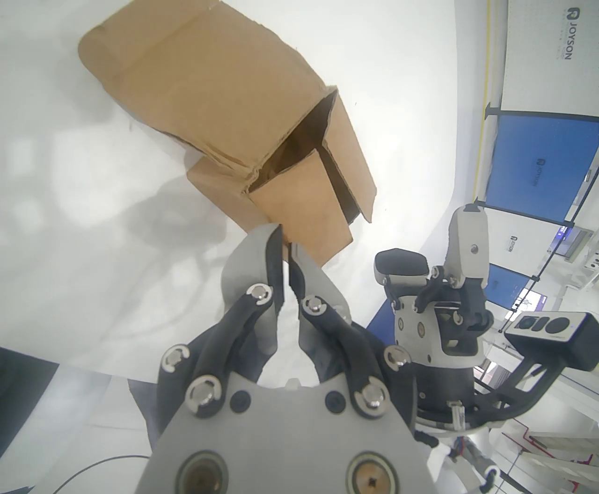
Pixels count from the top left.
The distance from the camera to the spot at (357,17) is 0.194m.
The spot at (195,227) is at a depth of 0.173m.
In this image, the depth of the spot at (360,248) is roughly 0.348m.
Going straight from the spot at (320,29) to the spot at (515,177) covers 3.657m.
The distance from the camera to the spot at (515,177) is 2.550m.
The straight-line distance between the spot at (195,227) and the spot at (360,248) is 0.253m.
